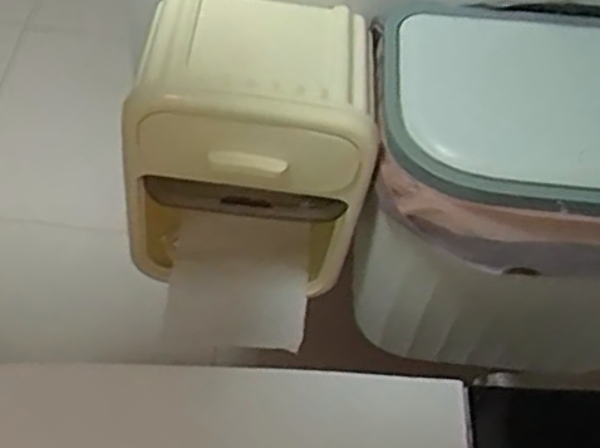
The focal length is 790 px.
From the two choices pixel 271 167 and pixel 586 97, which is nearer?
pixel 271 167

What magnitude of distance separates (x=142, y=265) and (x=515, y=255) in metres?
0.273

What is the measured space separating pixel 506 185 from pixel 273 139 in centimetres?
14.2

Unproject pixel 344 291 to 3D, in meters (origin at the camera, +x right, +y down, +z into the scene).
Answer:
(0.036, 0.055, 0.642)

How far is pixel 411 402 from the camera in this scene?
1.595 feet

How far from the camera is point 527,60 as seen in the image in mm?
587

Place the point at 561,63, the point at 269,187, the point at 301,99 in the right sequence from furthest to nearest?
the point at 561,63
the point at 269,187
the point at 301,99

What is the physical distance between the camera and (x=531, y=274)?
0.513 m

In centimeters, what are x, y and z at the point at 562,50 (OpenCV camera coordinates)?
(19.1, -12.6, 57.3)

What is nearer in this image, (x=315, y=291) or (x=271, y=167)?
(x=271, y=167)

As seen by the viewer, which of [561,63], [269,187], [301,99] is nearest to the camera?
[301,99]

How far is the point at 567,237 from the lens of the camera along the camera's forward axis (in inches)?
19.19

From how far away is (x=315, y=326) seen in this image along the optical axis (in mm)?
656

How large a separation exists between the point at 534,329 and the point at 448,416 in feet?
0.586

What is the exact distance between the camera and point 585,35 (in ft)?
1.826

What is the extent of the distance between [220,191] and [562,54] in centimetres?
27.1

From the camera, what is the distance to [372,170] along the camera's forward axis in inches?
19.75

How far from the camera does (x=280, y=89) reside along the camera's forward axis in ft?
1.559

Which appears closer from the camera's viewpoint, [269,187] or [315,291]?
[269,187]

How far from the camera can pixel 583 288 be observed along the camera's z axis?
541 mm

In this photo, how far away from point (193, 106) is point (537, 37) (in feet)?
0.841

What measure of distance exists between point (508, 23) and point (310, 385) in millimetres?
286

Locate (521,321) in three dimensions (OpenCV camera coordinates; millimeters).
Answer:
(170, 75, 607)
